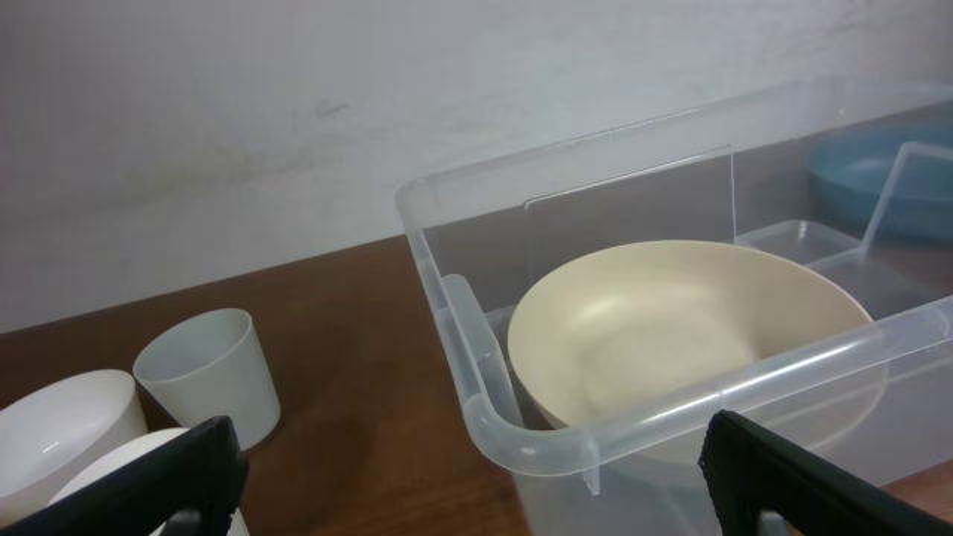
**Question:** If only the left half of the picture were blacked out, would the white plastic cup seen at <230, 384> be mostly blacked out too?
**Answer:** yes

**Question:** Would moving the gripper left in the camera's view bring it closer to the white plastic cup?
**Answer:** yes

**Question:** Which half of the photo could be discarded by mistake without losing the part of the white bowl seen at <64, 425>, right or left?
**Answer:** right

